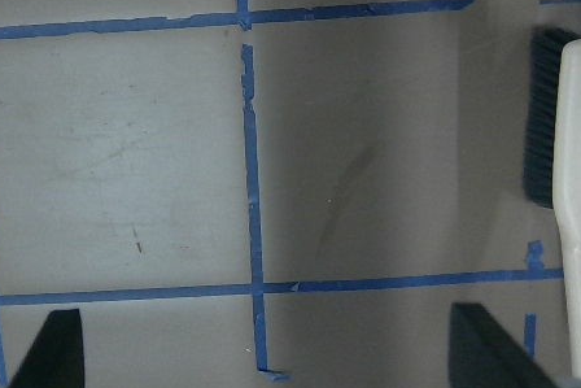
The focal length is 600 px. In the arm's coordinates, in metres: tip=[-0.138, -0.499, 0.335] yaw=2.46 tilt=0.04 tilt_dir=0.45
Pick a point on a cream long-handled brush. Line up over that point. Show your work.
Cream long-handled brush: pixel (567, 134)
Spot straight below the gripper: (239, 113)
Error right in the image ≈ 0.243 m
Error up in the image ≈ -0.011 m
Image right, in the arm's axes = (cos(yaw), sin(yaw)) = (cos(2.46), sin(2.46)) = (-0.777, 0.630)
Image up, in the arm's axes = (-sin(yaw), cos(yaw)) = (-0.630, -0.777)
Move = error right * image right + error up * image up = 0.243 * (-0.777, 0.630) + (-0.011) * (-0.630, -0.777) = (-0.182, 0.162) m
Goal = tip + move = (-0.138, -0.499) + (-0.182, 0.162) = (-0.320, -0.337) m
Distance to move = sqrt((-0.182)^2 + 0.162^2) = 0.244 m
Already lined up (within 0.02 m)? 0.244 >= 0.02, so no
